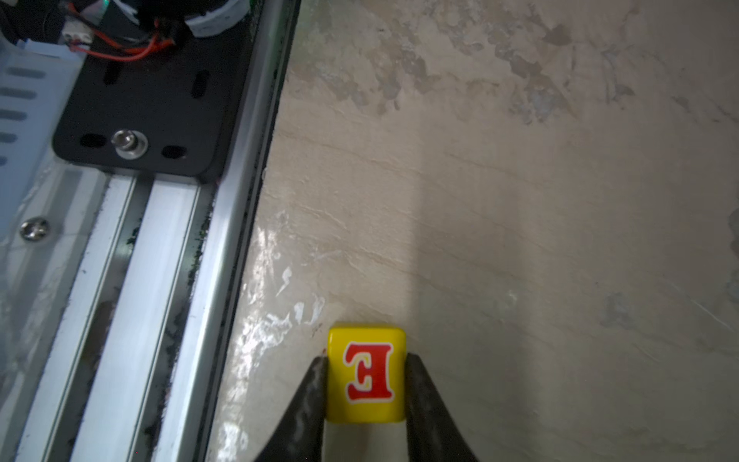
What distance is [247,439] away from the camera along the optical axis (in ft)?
0.335

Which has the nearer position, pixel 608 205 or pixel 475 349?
pixel 475 349

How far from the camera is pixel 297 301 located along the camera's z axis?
115 millimetres

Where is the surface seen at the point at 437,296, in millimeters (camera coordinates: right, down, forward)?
(33, 30, 120)

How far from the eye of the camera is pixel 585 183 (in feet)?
0.457

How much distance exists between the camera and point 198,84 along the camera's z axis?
0.417ft

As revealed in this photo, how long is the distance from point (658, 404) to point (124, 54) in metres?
0.290

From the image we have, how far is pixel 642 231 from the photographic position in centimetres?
13.5

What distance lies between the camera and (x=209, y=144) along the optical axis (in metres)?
0.120

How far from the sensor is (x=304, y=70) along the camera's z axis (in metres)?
0.142

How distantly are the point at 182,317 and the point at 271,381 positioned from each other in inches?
1.86

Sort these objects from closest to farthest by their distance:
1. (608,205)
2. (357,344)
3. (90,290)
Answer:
(357,344) → (90,290) → (608,205)

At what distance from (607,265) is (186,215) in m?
0.205

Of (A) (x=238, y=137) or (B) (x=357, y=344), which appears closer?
(B) (x=357, y=344)

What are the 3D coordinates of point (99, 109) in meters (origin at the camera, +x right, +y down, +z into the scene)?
(-0.122, -0.051, 0.119)

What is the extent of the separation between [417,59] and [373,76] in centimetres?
2.9

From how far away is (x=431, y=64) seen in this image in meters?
0.149

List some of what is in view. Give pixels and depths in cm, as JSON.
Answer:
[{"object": "aluminium rail", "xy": [160, 280], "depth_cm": 11.5}]
